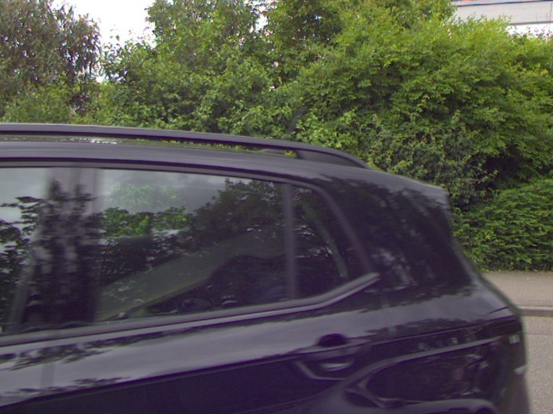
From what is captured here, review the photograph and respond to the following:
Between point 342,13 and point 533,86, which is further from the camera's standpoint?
point 533,86

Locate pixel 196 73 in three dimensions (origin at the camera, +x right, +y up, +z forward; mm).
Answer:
(-1162, 1850, 8783)

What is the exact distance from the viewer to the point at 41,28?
1158cm

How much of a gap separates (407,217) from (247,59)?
7.07 meters

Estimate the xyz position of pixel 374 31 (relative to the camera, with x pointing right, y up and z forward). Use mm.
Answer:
(1408, 2440, 8966)

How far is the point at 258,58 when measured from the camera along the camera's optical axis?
385 inches

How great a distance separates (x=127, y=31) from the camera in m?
8.42

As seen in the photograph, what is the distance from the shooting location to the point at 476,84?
866cm

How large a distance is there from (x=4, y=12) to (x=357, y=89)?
694 centimetres

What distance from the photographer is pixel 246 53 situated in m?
9.50

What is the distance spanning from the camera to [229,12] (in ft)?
29.5

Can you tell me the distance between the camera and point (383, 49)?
8474 mm

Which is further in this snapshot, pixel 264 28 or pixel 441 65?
pixel 264 28

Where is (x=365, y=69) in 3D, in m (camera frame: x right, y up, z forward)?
(1.19, 1.79, 8.37)

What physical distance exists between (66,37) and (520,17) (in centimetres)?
1134

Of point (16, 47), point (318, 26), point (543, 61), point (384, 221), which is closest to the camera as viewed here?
point (384, 221)

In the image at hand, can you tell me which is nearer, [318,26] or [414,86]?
[414,86]

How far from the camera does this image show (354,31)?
28.8 feet

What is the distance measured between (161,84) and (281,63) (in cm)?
186

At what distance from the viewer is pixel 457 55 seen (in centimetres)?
879

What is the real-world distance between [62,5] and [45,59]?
3.82ft

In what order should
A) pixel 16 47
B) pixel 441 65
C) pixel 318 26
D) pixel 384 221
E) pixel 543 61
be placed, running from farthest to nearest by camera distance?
pixel 16 47
pixel 543 61
pixel 318 26
pixel 441 65
pixel 384 221

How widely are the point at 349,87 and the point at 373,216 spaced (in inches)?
254
